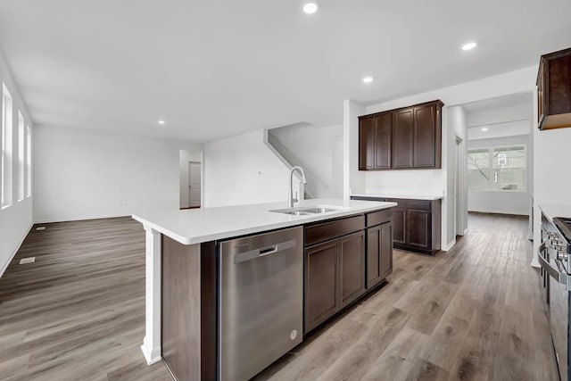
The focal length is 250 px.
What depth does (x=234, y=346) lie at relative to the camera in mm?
1297

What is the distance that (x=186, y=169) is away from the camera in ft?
35.4

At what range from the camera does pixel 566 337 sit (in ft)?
3.84

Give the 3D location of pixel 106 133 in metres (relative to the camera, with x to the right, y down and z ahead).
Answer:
(-5.30, -1.69, 7.51)

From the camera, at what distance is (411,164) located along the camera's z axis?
13.5ft

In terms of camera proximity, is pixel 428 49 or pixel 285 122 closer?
pixel 428 49

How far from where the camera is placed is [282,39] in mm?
2566

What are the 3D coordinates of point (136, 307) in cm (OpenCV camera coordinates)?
(-134, 105, 228)

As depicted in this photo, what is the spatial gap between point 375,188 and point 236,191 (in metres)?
4.65

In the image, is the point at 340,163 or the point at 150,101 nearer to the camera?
the point at 150,101

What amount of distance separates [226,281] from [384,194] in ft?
12.3

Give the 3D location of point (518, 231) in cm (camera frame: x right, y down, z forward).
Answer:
(506, 89, 550)

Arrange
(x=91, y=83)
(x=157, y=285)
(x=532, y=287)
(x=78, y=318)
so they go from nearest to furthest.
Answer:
(x=157, y=285) → (x=78, y=318) → (x=532, y=287) → (x=91, y=83)

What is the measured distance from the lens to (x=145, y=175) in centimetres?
827

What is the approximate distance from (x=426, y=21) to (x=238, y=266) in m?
2.61

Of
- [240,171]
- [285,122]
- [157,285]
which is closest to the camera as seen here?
[157,285]

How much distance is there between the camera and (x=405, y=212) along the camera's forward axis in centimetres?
392

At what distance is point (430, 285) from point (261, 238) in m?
2.26

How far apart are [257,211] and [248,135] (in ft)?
19.4

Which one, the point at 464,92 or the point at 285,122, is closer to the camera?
the point at 464,92

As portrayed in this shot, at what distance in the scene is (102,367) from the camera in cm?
155

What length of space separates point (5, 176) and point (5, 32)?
2.04 meters

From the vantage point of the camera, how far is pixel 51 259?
141 inches
